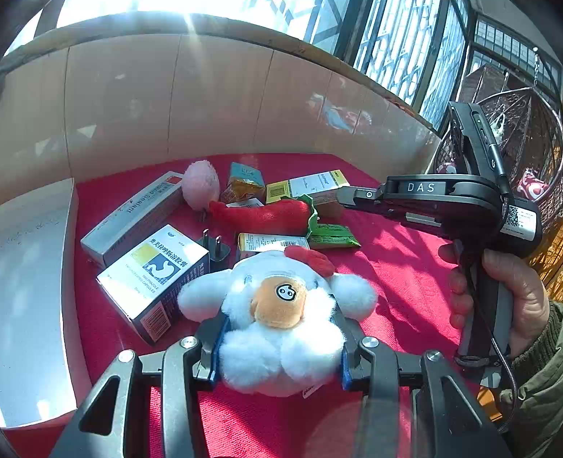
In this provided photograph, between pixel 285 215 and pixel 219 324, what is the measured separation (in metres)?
0.146

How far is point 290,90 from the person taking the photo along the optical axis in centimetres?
44.7

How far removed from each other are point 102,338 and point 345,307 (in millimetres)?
188

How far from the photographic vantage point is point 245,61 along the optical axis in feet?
1.119

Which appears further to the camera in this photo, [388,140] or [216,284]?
[388,140]

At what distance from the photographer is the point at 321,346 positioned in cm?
7.6

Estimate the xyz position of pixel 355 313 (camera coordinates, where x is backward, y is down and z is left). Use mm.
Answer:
(-113, 46, -41)

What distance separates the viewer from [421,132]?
3.589ft

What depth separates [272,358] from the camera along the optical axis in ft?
0.248

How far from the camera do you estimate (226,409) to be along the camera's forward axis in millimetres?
115

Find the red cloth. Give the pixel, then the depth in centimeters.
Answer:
(391, 256), 29.6 centimeters

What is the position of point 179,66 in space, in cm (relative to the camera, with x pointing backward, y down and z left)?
(-27.6, -28.0, 17.2)

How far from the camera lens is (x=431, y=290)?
25.8 centimetres

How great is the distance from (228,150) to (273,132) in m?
0.119

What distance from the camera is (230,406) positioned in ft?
0.386

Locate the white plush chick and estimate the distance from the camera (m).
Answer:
[282, 318], 0.088 m

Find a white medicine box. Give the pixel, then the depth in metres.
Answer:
(156, 275), 0.134 metres

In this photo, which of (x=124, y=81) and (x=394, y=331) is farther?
(x=124, y=81)

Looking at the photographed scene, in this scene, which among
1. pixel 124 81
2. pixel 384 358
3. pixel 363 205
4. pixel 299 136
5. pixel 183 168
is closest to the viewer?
pixel 384 358

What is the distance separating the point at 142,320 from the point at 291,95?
0.519 metres
